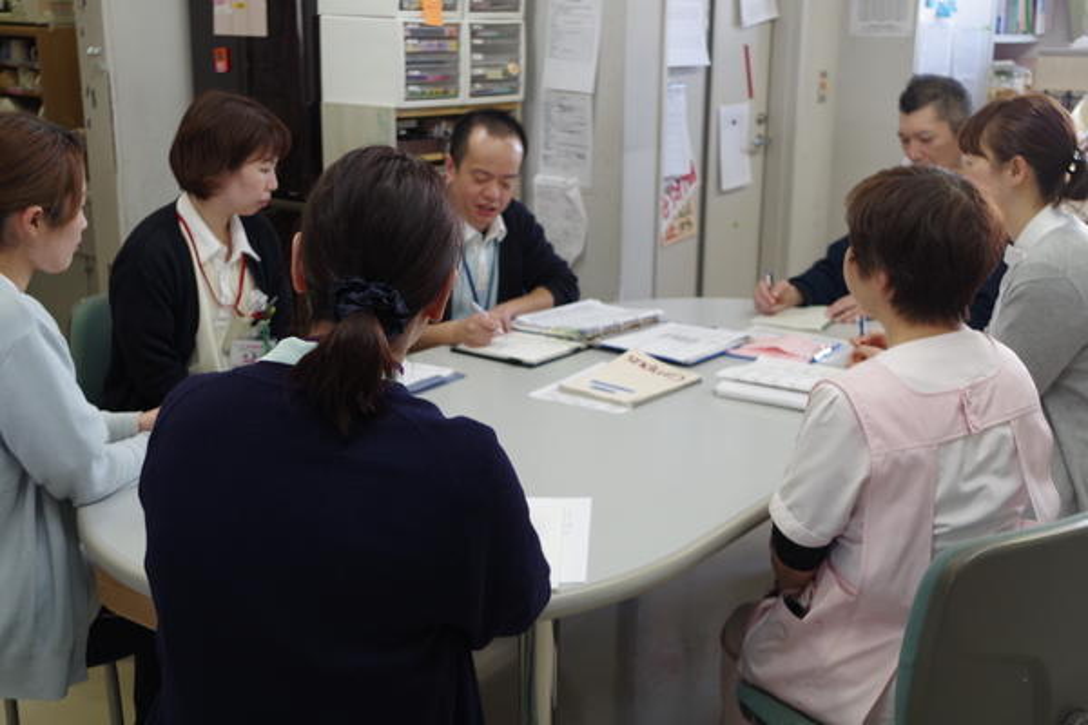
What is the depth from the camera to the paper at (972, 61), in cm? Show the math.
Opposite edges: (976, 25), (975, 107)
True span parallel to the image plane ≈ 29.5 cm
Span in the image = √((976 − 975)² + (107 − 25)²) = 82 px
Focal length ≈ 1180 px
Depth = focal length × true span ÷ span in the image = 1180 × 29.5 ÷ 82 = 424.5 cm
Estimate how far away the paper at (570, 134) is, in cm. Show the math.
Opposite edges: (589, 94), (584, 188)
True span parallel to the image plane ≈ 30.8 cm
Span in the image = √((589 − 584)² + (188 − 94)²) = 94 px
Depth = focal length × true span ÷ span in the image = 1180 × 30.8 ÷ 94 = 386.6 cm
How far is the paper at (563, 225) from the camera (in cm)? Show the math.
Opposite edges: (553, 174), (571, 266)
True span parallel to the image plane ≈ 31.0 cm
Span in the image = √((571 − 553)² + (266 − 174)²) = 94 px
Depth = focal length × true span ÷ span in the image = 1180 × 31.0 ÷ 94 = 389.1 cm
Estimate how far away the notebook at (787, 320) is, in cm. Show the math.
Opposite edges: (752, 319), (830, 319)
True span parallel to the image plane ≈ 19.0 cm
Span in the image = 830 − 752 = 78 px
Depth = focal length × true span ÷ span in the image = 1180 × 19.0 ÷ 78 = 287.4 cm
